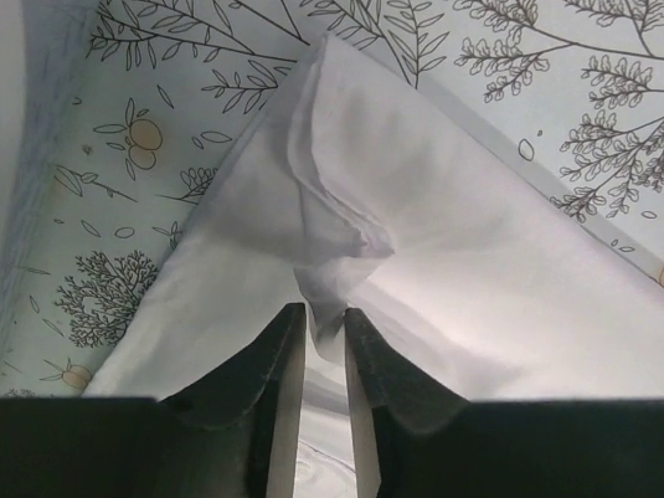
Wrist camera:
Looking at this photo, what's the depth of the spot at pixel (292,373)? 9.1 centimeters
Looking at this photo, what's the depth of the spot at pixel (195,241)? 16.5 centimeters
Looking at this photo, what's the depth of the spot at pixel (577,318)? 16.6 centimeters
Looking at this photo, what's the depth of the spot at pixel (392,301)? 16.7 centimeters
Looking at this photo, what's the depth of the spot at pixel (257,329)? 17.7 centimeters
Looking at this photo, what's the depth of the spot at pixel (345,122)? 14.0 centimeters
